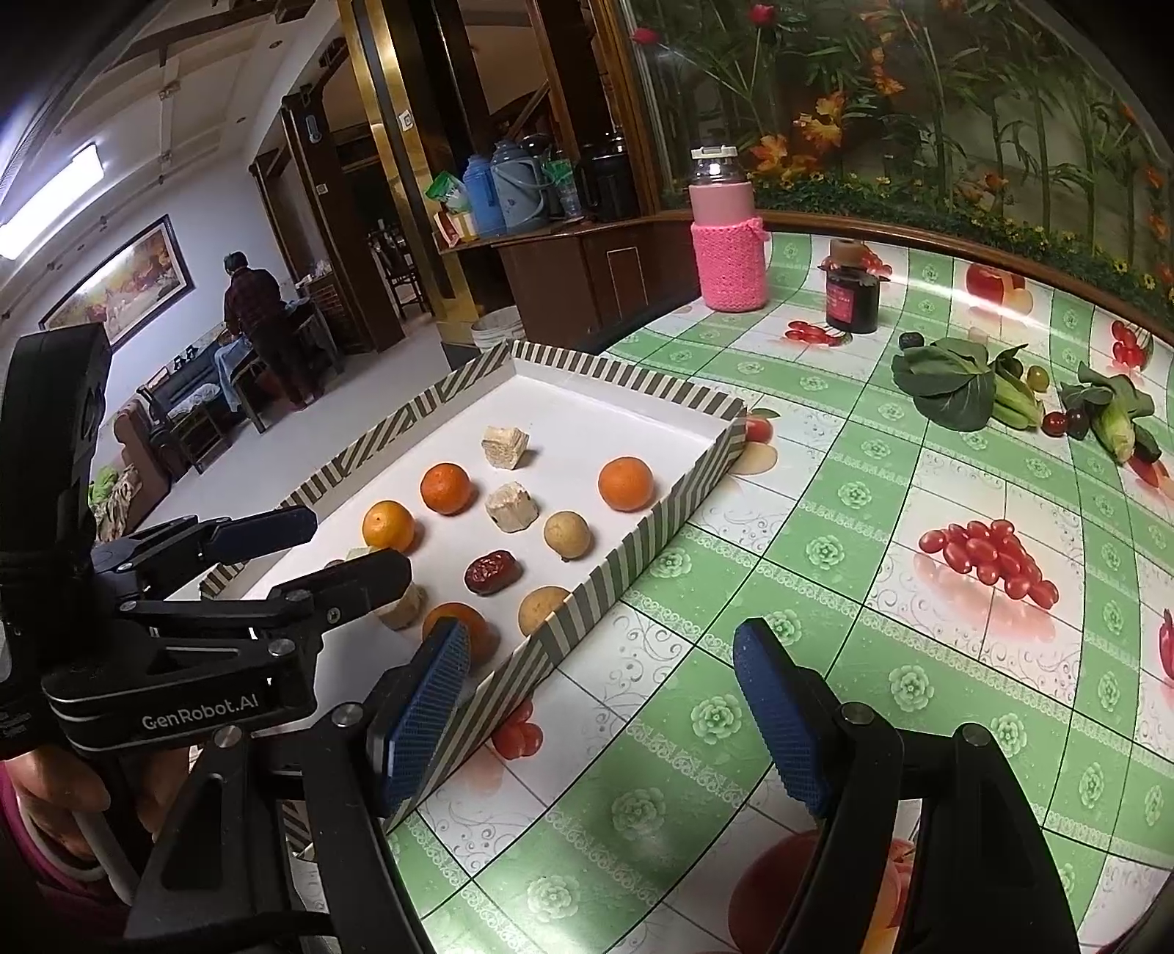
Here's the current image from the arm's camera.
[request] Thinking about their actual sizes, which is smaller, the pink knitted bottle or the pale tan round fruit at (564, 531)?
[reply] The pale tan round fruit
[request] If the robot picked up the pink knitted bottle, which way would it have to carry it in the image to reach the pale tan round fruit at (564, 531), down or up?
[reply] Down
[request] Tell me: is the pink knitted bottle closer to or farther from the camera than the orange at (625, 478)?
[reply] Farther
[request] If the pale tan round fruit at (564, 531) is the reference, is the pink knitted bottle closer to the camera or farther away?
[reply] Farther
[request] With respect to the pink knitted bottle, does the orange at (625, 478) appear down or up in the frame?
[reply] Down
